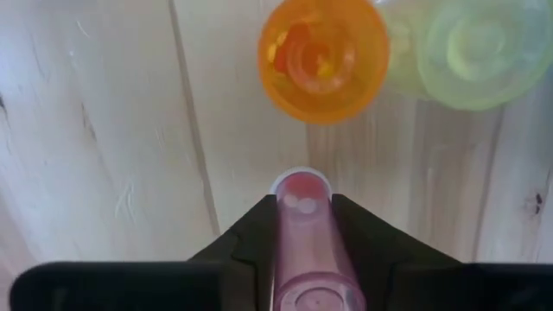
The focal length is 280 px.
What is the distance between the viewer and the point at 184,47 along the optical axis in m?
0.103

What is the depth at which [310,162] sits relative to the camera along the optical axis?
11.9 cm

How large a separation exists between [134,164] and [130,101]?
2.7cm

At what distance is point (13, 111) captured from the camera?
0.365 feet

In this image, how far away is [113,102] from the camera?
0.110 m

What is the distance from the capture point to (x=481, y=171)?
12.0cm

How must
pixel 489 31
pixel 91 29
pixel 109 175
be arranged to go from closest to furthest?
1. pixel 489 31
2. pixel 91 29
3. pixel 109 175

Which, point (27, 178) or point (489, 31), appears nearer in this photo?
point (489, 31)

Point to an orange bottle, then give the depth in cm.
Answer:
[322, 56], 4.7 cm

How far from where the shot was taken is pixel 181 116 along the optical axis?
0.112m

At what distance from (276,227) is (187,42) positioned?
0.240 ft

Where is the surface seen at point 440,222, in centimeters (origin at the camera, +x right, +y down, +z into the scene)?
(7.5, 3.0, 12.9)

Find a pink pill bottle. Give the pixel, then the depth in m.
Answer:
[301, 238], 0.085 m

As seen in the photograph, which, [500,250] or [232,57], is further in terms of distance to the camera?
[500,250]

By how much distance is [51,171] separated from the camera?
12.1cm

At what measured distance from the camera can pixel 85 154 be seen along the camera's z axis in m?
0.118

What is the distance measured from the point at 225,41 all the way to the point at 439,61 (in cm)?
7.6

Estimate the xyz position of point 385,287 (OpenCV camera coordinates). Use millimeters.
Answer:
(24, 29, 62)

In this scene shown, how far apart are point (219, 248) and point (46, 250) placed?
0.408 ft
